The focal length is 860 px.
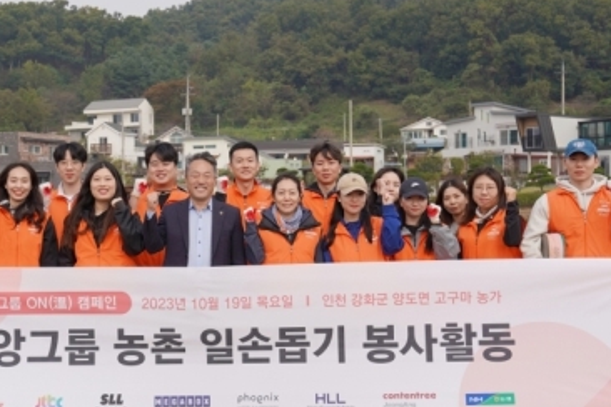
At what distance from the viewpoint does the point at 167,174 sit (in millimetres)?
6525

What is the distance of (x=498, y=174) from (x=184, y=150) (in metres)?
56.3

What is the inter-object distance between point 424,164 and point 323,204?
45101mm

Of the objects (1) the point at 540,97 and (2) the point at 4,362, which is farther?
(1) the point at 540,97

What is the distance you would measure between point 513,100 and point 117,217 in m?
77.0

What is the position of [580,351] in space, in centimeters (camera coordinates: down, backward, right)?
(98, -579, 180)

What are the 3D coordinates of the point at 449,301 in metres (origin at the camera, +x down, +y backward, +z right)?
(0.65, -5.79, 0.96)

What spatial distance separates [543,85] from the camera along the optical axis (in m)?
78.9

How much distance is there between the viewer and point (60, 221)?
5987mm

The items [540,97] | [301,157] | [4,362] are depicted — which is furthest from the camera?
[540,97]

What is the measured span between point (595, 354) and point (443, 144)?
61.7 meters

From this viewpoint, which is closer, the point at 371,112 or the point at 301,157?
the point at 301,157

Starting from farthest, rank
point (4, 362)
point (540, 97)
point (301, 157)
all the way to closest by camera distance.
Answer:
1. point (540, 97)
2. point (301, 157)
3. point (4, 362)

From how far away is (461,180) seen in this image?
6230mm

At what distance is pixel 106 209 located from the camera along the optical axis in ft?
18.9

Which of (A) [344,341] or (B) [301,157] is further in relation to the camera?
(B) [301,157]

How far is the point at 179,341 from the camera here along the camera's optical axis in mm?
5681

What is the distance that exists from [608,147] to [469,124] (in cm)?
1189

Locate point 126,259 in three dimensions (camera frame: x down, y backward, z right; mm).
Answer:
(390, -5891, -1254)

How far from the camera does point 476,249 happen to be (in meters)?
6.18

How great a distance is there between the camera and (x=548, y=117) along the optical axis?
58545mm

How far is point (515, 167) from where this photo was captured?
5874cm

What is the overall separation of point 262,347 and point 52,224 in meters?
1.71
